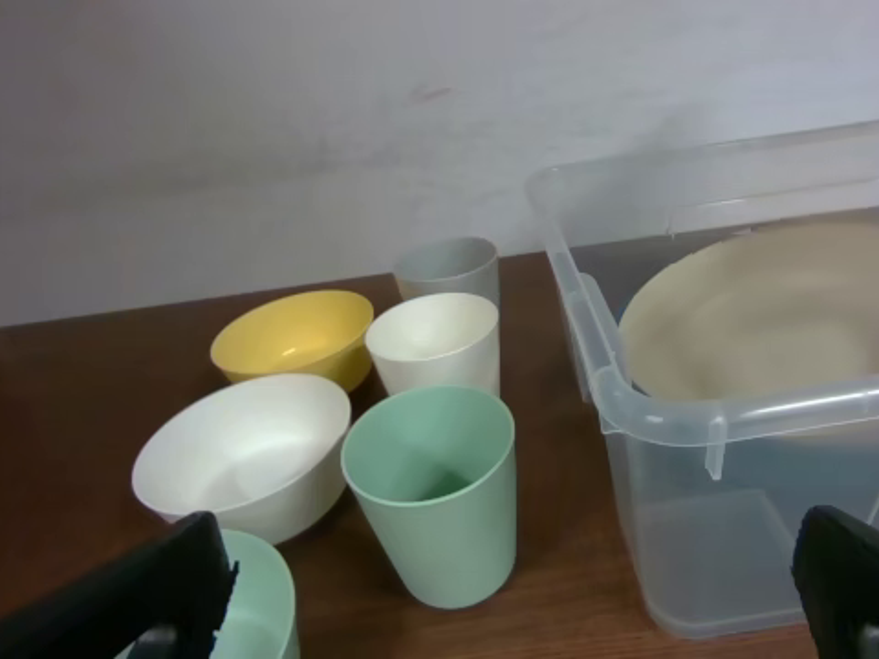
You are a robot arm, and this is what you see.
Tell me whether the jaws would still fall short of the green cup at pixel (429, 456) once pushed 300 mm along their axis.
no

left or right of the gripper, the green cup at pixel (429, 456)?
left

